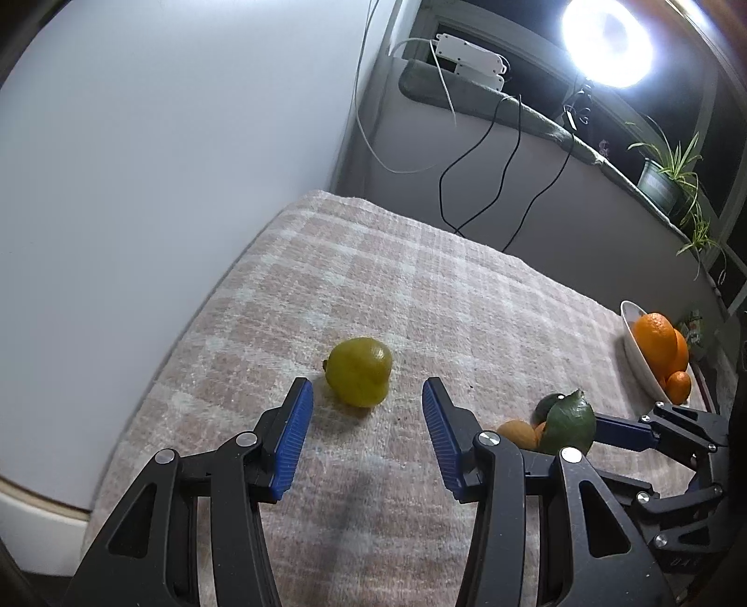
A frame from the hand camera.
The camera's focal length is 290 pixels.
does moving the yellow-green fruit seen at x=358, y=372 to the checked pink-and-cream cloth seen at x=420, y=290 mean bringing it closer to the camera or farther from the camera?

farther

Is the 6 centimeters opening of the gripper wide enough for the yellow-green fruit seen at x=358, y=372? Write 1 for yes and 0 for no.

1

